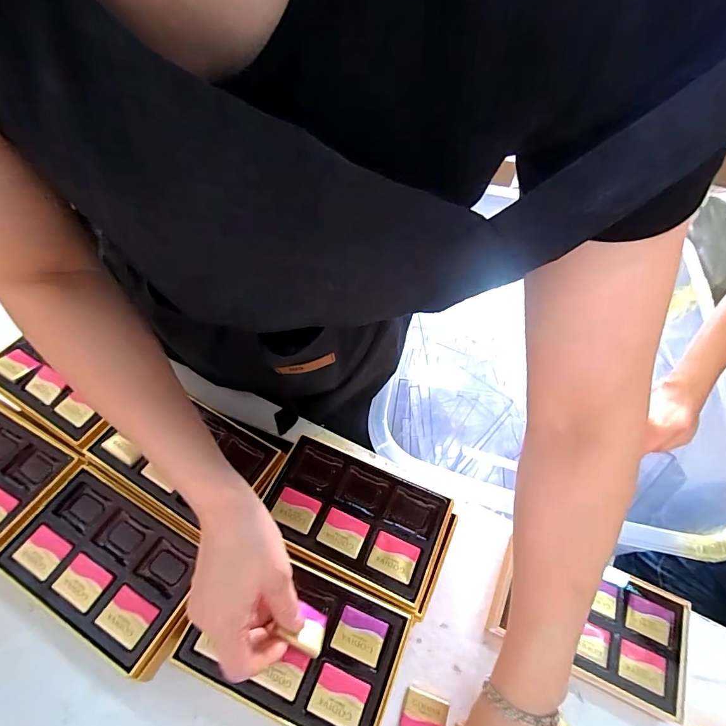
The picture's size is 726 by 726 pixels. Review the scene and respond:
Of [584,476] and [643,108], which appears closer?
[643,108]

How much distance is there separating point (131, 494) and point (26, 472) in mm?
111

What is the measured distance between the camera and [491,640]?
39.2 cm

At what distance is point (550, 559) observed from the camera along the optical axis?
27.7 centimetres

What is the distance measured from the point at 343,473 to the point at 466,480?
0.604ft

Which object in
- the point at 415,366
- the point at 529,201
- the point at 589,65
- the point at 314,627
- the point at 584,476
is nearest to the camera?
the point at 589,65

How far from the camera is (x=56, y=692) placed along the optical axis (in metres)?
0.37

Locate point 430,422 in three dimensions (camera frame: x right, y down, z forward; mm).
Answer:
(115, 105, 689)

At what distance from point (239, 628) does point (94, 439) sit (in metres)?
0.26

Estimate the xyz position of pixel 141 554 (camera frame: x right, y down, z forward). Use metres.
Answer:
(-0.193, 0.169, 0.353)

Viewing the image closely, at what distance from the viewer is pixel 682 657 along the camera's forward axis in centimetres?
36.1

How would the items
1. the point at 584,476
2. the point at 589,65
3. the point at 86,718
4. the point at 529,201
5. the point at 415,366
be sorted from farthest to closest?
1. the point at 415,366
2. the point at 86,718
3. the point at 584,476
4. the point at 529,201
5. the point at 589,65

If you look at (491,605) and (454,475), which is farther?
(454,475)

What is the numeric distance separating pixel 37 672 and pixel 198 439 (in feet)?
1.01

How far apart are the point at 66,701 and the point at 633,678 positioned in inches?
20.43

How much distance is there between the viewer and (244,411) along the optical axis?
53.1 centimetres

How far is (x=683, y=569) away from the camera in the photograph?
590 millimetres

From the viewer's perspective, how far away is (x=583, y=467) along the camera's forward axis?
0.871ft

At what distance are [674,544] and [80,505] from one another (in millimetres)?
642

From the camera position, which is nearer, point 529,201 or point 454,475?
point 529,201

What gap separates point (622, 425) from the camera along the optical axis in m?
0.25

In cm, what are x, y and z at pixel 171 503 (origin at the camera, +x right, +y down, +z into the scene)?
(-17.6, 13.3, 37.7)

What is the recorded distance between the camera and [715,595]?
56.8cm
